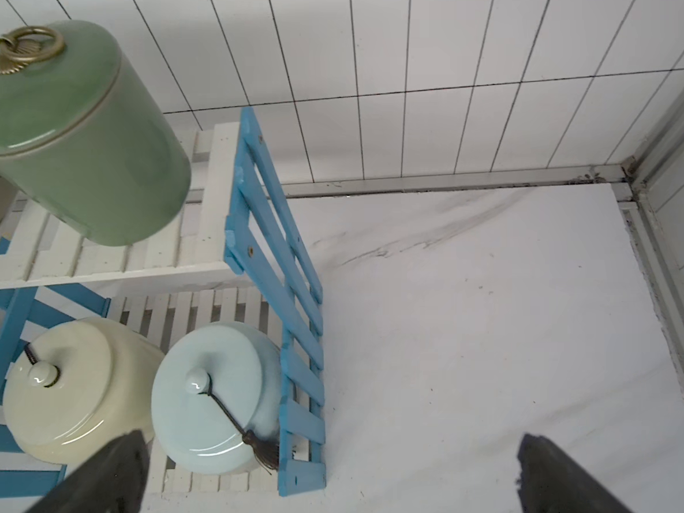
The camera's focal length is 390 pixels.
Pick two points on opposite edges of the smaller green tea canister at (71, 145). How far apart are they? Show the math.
Actual span ≈ 7.6 cm
Edges: (32, 198), (131, 66)
Apparent span = √((131 − 32)² + (198 − 66)²) = 165 px
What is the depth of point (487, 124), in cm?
49.9
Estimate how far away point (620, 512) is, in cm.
7.0
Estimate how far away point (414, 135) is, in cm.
52.0
